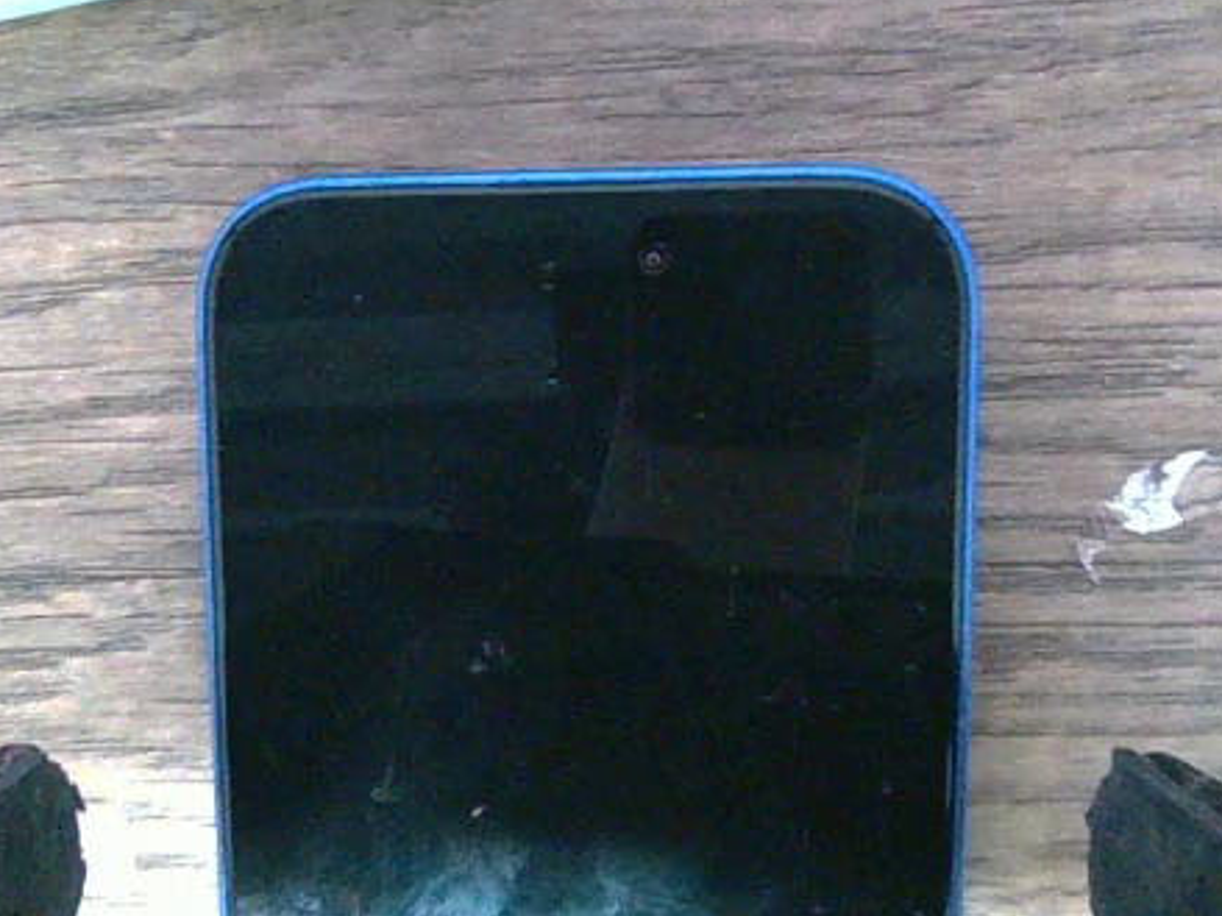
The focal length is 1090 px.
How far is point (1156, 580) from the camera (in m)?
0.104
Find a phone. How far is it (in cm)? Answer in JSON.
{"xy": [591, 458], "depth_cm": 10.1}
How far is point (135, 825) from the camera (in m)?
0.117
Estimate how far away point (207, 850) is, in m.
0.116
